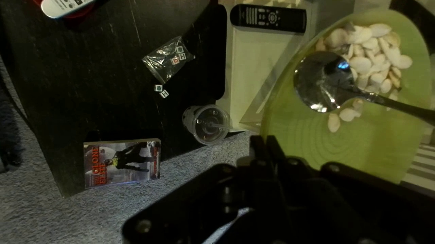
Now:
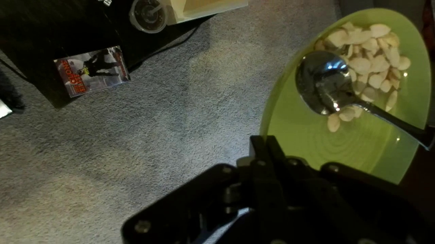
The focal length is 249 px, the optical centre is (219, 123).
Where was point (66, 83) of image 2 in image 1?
[86, 172]
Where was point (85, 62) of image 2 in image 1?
[117, 152]
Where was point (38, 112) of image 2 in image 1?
[34, 170]
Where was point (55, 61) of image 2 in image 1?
[85, 146]
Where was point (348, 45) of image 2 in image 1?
moved
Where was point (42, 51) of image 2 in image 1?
[75, 130]
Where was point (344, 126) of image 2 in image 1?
moved
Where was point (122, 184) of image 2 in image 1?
out of view
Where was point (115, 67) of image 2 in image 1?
[148, 163]
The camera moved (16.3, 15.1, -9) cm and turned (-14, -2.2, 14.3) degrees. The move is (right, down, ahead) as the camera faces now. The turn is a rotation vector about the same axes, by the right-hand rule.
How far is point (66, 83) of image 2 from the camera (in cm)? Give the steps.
Match in image 1: (86, 172)
Lens distortion: small
Corrected for the turn = (86, 172) rotated by (14, 2.2, -14.3) degrees = (110, 139)
Shift in y = 139 − 83 = 56 px
Pixels from centre = 139 − 123 = 16 px
Depth = (focal length × move down − pixels from centre × move ahead) / shift = (249 × 15.1 − 16 × (-9)) / 56 = (3759.9 − (-144)) / 56 = 3903.9 / 56 = 69.7 cm
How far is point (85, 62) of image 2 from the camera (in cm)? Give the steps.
Match in image 1: (117, 152)
Lens distortion: small
Corrected for the turn = (117, 152) rotated by (14, 2.2, -14.3) degrees = (131, 114)
Shift in y = 114 − 62 = 52 px
Pixels from centre = 114 − 123 = -9 px
Depth = (focal length × move down − pixels from centre × move ahead) / shift = (249 × 15.1 − (-9) × (-9)) / 52 = (3759.9 − 81) / 52 = 3678.9 / 52 = 70.7 cm
